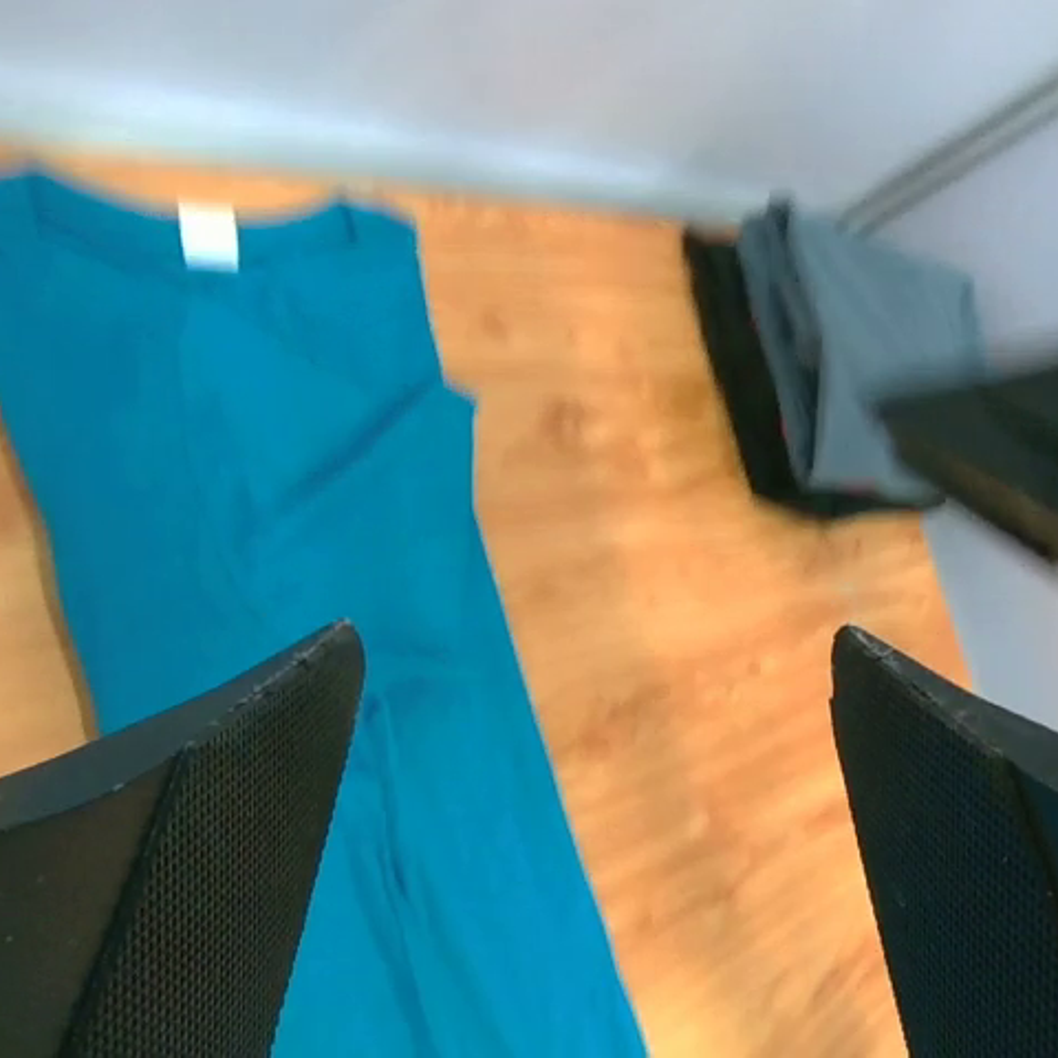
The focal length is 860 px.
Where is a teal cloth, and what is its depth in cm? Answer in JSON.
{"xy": [243, 441], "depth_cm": 39.9}
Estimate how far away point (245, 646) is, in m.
0.38
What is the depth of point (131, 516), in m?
0.36
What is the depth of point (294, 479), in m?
0.41
